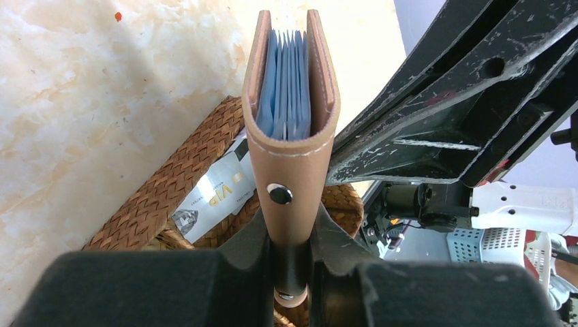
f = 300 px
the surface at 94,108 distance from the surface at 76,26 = 0.06 m
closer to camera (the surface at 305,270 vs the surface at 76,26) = the surface at 305,270
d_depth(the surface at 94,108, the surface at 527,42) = 0.11 m
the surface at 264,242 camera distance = 0.09 m
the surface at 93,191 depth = 0.22 m
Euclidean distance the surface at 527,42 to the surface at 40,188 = 0.28 m
